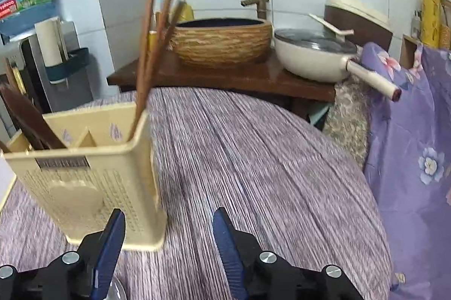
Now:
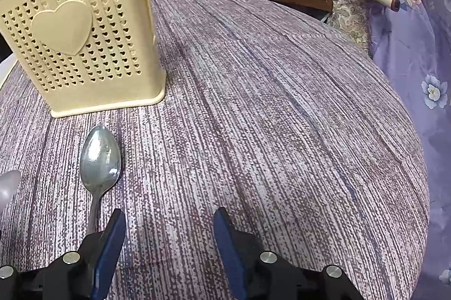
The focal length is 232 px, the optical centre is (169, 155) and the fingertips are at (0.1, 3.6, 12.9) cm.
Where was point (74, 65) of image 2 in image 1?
[87, 219]
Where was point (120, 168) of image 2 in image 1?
out of view
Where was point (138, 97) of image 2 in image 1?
[141, 243]
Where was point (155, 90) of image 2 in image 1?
[156, 238]
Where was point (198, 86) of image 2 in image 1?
[192, 236]
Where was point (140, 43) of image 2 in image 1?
[142, 213]
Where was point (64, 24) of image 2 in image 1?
[78, 196]
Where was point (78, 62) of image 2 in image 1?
[91, 219]
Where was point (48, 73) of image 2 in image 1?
[64, 217]
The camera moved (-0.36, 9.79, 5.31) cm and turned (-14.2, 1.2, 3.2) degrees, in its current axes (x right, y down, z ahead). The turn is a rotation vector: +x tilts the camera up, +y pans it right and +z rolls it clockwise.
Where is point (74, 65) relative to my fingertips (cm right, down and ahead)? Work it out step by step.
Same point in image 1: (87, 219)
Lens distortion: too large to triangulate
Depth ~ 18.9 cm
Right of the camera ~ -8.8 cm
Down from the camera ~ -8.2 cm
Offset = (right, down, depth) - fingertips = (-8.8, -8.2, 18.9) - (0.1, 3.6, 12.9) = (-8.9, -11.8, 6.0) cm
Between the fingers? no
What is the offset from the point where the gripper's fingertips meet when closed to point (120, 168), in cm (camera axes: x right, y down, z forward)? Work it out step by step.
Same point in image 1: out of view, so can't triangulate
Depth ~ 17.6 cm
Right of the camera = (x - centre x) * depth / focal length = (120 - 169) * 17.6 / 232 = -3.7 cm
Down from the camera = (y - centre y) * depth / focal length = (168 - 155) * 17.6 / 232 = 1.0 cm
Offset = (right, down, depth) - fingertips = (-3.7, 1.0, 17.6) - (0.1, 3.6, 12.9) = (-3.8, -2.6, 4.7) cm
Between the fingers? no
